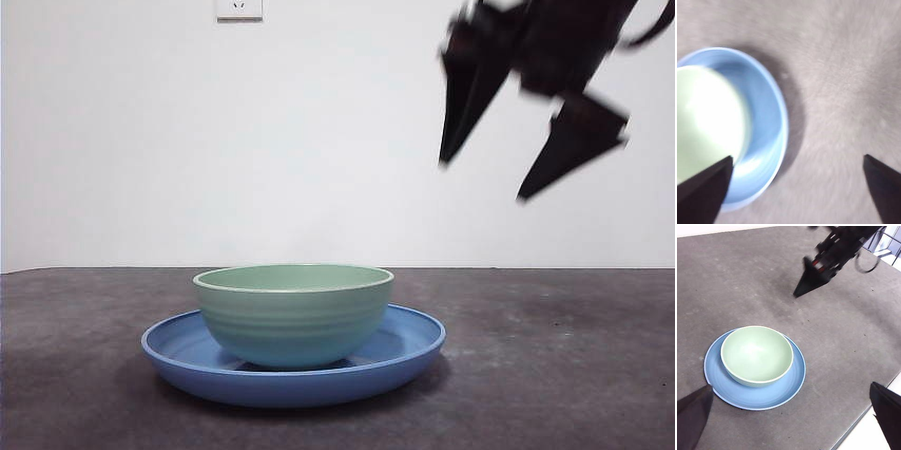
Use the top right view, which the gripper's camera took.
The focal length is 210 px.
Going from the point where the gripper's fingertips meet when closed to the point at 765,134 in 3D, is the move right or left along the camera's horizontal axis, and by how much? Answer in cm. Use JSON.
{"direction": "left", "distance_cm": 3.4}

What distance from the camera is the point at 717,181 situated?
4.08 inches

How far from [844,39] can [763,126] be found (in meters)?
0.136

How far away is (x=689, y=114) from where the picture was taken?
28.3cm

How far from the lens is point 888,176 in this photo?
92 millimetres

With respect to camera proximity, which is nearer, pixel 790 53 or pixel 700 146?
pixel 790 53

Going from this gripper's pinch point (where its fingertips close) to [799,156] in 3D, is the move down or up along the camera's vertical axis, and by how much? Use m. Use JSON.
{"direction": "down", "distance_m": 0.023}

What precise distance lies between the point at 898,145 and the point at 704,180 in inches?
7.40

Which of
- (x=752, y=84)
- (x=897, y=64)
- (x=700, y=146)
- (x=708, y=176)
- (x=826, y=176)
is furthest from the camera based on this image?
(x=700, y=146)

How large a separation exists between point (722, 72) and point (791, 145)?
0.133m

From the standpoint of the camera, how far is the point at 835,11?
229 millimetres

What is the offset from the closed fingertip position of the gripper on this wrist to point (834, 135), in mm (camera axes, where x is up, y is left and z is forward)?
(3, -45, 108)

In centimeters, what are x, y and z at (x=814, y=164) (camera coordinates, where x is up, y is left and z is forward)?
(-6.0, -3.0, 24.0)

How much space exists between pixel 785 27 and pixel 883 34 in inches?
4.37

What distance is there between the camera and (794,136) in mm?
248

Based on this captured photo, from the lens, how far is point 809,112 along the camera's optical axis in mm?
241

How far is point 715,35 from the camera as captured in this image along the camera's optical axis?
0.947 feet

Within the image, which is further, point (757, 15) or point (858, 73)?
point (757, 15)

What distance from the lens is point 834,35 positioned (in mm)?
230

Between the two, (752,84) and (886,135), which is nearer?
(886,135)

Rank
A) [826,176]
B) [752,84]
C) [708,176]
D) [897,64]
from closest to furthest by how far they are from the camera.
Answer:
[708,176]
[897,64]
[826,176]
[752,84]

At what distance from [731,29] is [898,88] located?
21.5cm

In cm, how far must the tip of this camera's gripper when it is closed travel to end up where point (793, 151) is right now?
12.8

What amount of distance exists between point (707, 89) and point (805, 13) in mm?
148

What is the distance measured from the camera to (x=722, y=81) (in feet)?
0.754

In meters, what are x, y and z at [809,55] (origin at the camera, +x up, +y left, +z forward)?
(0.065, -0.023, 0.240)

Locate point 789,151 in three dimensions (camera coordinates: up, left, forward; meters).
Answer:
(-0.047, -0.001, 0.251)
